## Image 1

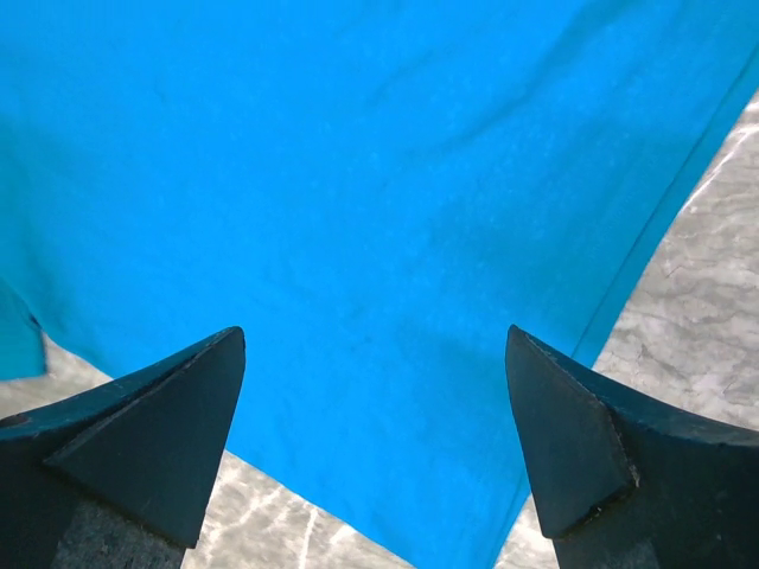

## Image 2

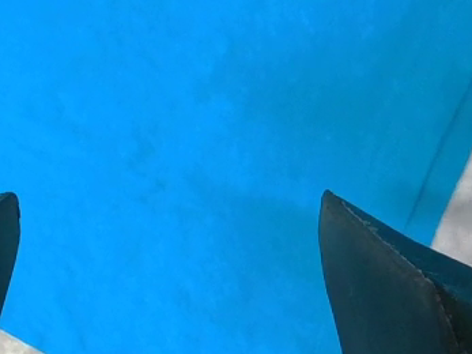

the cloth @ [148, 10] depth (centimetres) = 24.3
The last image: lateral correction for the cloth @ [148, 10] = left
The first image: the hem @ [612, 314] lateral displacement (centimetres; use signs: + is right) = 12.1
